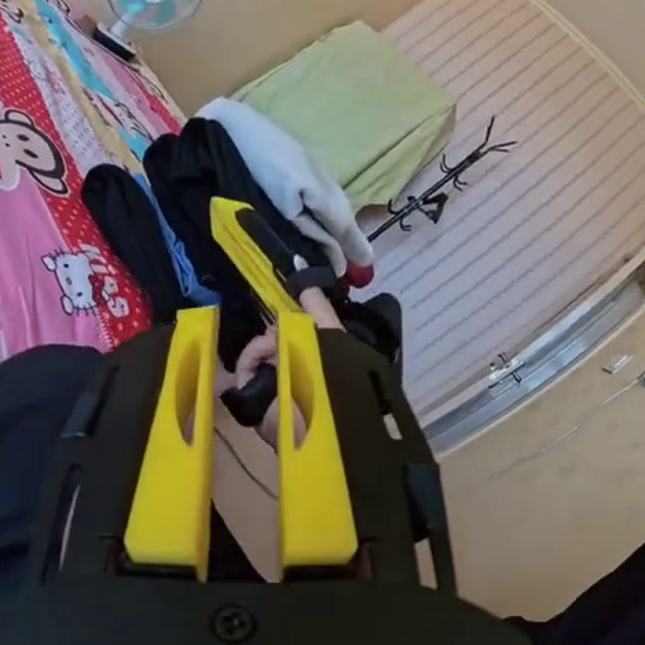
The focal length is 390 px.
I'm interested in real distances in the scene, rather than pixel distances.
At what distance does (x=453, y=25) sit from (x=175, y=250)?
2.762m

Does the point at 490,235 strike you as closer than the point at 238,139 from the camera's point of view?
No

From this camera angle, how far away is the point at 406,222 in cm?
228.4

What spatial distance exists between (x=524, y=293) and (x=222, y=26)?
2.215 metres

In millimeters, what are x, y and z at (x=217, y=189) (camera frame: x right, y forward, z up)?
(-134, 480, 176)

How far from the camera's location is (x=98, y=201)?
0.438 m

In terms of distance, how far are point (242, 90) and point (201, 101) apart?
0.845 ft

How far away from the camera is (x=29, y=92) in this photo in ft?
1.544

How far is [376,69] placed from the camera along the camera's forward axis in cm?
199.5

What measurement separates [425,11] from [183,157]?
2.694 metres

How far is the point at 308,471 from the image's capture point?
7.6 centimetres

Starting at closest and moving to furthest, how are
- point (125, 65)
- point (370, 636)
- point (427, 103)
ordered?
point (370, 636)
point (125, 65)
point (427, 103)

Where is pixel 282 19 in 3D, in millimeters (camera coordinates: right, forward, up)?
(-155, 1786, 1689)

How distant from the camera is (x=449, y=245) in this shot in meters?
2.267

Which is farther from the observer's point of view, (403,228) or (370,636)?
(403,228)

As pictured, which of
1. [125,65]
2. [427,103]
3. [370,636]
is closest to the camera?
[370,636]

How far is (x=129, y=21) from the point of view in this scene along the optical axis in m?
1.105

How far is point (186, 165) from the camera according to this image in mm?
493

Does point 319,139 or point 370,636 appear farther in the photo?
point 319,139

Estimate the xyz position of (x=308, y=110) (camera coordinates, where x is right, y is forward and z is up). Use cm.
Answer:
(-4.4, 199.3, 117.8)

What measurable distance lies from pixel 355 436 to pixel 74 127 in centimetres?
73.7

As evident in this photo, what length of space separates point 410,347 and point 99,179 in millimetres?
2118

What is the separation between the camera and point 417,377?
237.8 cm
